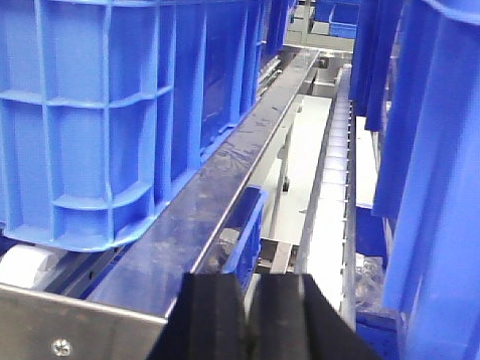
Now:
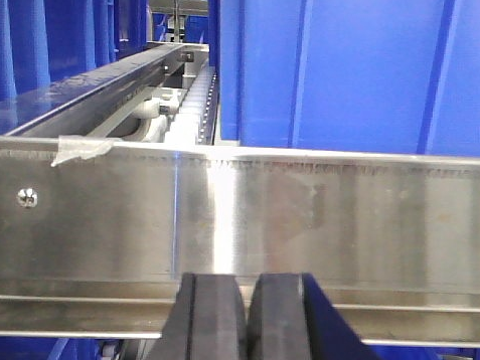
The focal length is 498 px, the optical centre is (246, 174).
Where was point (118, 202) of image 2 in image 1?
out of view
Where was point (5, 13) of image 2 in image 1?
[170, 115]
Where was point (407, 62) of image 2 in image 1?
out of view
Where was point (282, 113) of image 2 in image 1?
[468, 317]
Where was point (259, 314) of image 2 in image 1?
on the gripper
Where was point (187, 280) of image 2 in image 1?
on the gripper
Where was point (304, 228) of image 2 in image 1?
out of view
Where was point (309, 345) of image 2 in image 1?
on the gripper
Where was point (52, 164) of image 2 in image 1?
out of view
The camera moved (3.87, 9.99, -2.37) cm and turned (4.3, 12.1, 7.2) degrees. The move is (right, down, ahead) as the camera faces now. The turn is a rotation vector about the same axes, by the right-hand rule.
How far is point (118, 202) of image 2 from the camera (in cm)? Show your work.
Same point in image 1: out of view, so can't triangulate
Depth ~ 22.5 cm
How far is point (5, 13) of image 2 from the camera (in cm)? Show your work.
Same point in image 1: (170, 115)
Lens distortion: small
Corrected for the turn = (170, 115) rotated by (-4.3, -12.1, -7.2) degrees = (53, 168)
Disparity in y = 168 - 13 = 155 px
Pixels from centre = 168 - 174 = -6 px
Depth = (focal length * move down - pixels from centre * move ahead) / disparity = (498 * 9.99 - (-6) * (-2.37)) / 155 = (4975.02 - 14.22) / 155 = 4960.8 / 155 = 32.0 cm
